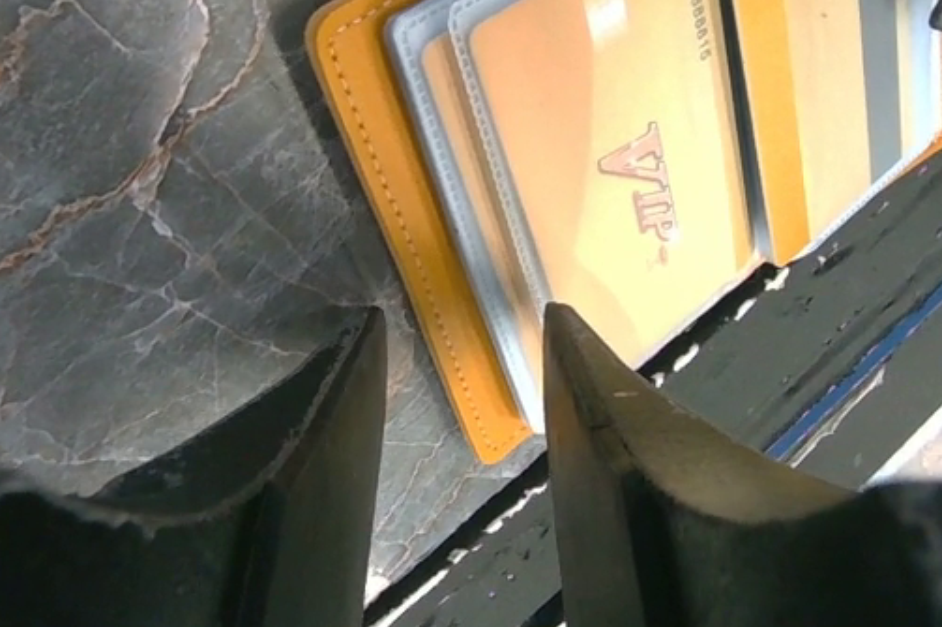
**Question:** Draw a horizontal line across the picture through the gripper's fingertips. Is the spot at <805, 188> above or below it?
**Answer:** Above.

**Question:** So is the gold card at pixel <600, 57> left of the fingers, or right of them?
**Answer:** Right.

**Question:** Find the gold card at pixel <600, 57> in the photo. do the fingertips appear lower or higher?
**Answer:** Lower.

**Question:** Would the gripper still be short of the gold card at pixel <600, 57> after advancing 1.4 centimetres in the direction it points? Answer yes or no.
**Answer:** Yes.

